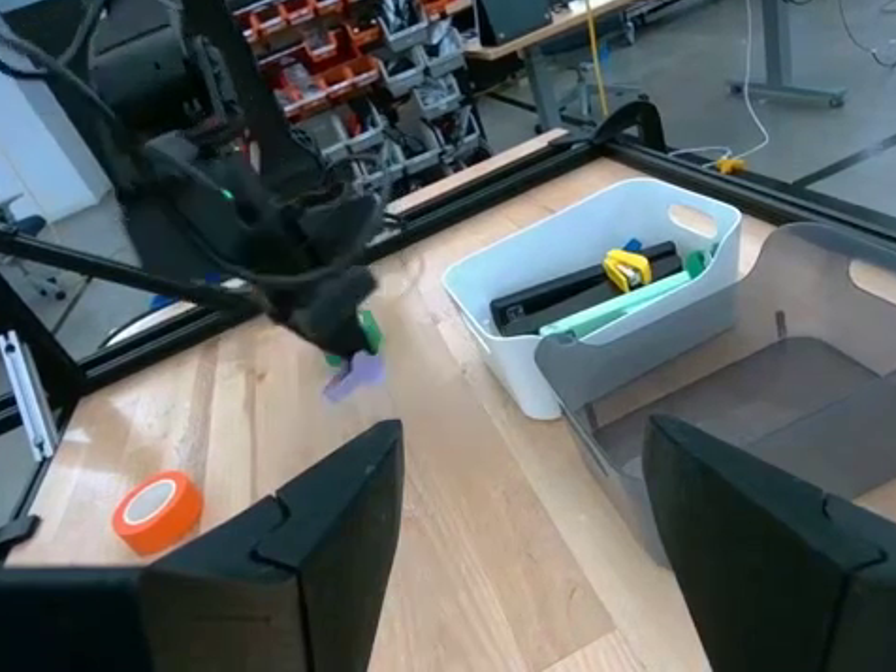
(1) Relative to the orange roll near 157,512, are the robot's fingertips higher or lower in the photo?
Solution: higher
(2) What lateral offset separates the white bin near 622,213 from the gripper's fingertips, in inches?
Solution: 4.8 inches to the right
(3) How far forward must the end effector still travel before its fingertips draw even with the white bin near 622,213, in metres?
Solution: 0.424 metres
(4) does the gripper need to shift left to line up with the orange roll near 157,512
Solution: yep
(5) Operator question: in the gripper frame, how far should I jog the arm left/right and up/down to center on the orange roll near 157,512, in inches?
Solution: 9.6 inches to the left / 9.0 inches down
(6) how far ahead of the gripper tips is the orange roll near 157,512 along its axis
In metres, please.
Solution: 0.286 metres
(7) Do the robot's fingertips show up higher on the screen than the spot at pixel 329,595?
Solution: yep
